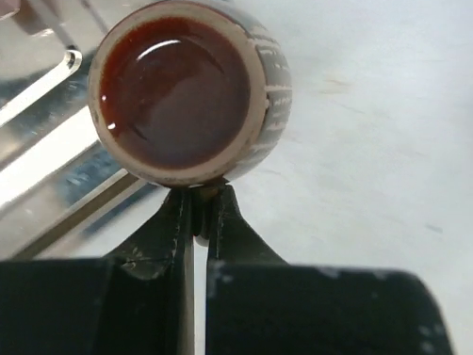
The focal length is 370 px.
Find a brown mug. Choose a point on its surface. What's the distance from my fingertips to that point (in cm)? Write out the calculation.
Where the fingertips would meet: at (206, 190), depth ~ 14.9 cm
Brown mug: at (189, 80), depth ~ 11.2 cm
Ahead = object depth - fingertip depth = 11.2 - 14.9 = -3.7 cm
Right of the fingertips ~ -0.4 cm
Down from the fingertips ~ -3.8 cm
Straight-line distance = sqrt(ahead**2 + right**2 + down**2) = sqrt((-3.7)**2 + (-0.4)**2 + (-3.8)**2) = 5.3 cm
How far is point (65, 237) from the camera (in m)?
0.220
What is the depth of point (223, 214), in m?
0.106
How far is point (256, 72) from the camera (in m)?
0.104
